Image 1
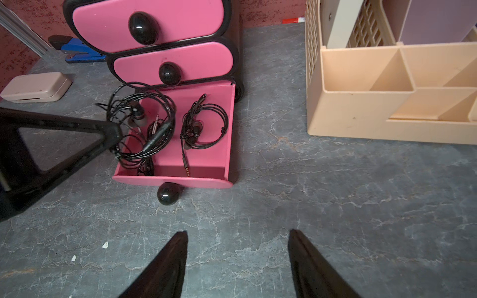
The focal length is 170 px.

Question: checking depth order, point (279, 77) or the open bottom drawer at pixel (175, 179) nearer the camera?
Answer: the open bottom drawer at pixel (175, 179)

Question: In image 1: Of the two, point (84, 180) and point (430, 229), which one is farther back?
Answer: point (84, 180)

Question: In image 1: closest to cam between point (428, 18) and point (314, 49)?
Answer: point (428, 18)

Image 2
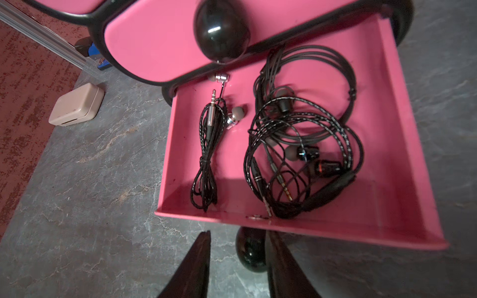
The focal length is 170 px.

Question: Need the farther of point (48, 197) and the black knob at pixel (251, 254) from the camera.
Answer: point (48, 197)

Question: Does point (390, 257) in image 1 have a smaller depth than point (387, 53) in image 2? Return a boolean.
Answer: false

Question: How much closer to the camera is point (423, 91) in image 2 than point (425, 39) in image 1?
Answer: 0.068 meters

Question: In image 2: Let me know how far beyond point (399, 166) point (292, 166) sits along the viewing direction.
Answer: 0.037 meters

